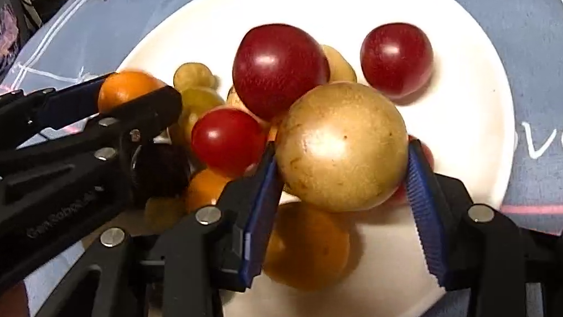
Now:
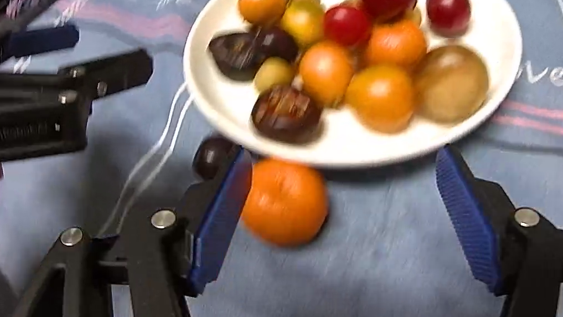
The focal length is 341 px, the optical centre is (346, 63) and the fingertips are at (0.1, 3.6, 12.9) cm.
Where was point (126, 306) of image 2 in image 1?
out of view
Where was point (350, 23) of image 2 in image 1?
[224, 142]
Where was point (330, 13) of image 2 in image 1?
[202, 125]
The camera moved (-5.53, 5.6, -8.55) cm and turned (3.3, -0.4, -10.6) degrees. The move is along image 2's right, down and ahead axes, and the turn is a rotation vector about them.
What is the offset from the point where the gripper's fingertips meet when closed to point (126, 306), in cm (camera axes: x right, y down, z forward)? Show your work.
Match in image 1: out of view, so can't triangulate
Estimated depth ≈ 12.5 cm
Right of the camera ≈ -12.4 cm
Down from the camera ≈ 13.7 cm
From the fingertips = (right, down, depth) - fingertips = (-12.4, 13.7, 12.5) - (0.1, 3.6, 12.9) = (-12.5, 10.1, -0.4) cm
Between the fingers? no
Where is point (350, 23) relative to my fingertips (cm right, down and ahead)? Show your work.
Match in image 1: (224, 142)
Lens distortion: small
Corrected for the turn = (224, 142) rotated by (-3.3, 0.4, 10.6) degrees = (211, 139)
Parallax in x = 211 - 350 = -139 px
Pixels from centre = 211 - 346 = -135 px
Depth = (focal length * move right - pixels from centre * move ahead) / parallax = (341 * (-5.53) - (-135) * (-8.55)) / (-139) = (-1885.73 - 1154.25) / (-139) = -3039.98 / (-139) = 21.9 cm
Right of the camera = (x - centre x) * depth / focal length = (350 - 346) * 21.9 / 341 = 0.3 cm
Down from the camera = (y - centre y) * depth / focal length = (23 - 63) * 21.9 / 341 = -2.6 cm
From the fingertips = (right, down, depth) - fingertips = (0.3, -2.6, 21.9) - (0.1, 3.6, 12.9) = (0.2, -6.2, 9.0) cm
Between the fingers? no
